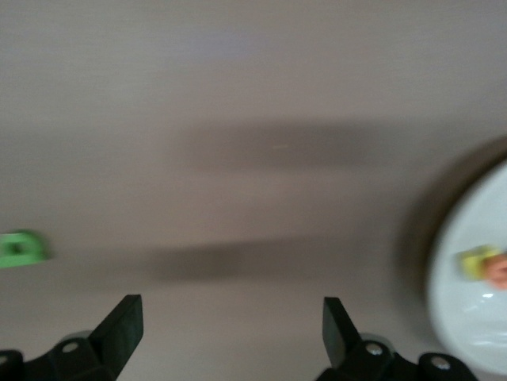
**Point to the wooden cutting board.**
I don't see the wooden cutting board anywhere in the frame.

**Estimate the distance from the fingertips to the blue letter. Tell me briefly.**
No blue letter in view, so I can't say.

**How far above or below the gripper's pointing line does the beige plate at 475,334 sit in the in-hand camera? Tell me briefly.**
That's 7 cm down, gripper frame.

